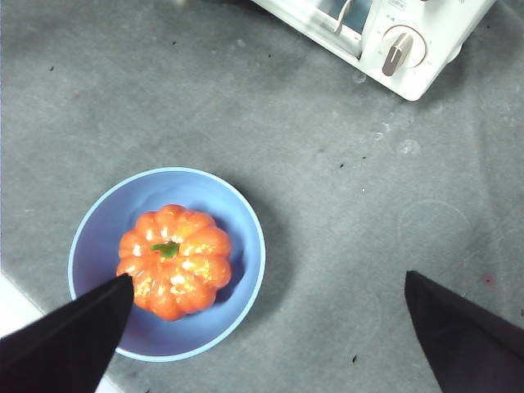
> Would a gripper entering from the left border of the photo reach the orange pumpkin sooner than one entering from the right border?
Yes
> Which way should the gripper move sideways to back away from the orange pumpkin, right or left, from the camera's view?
Right
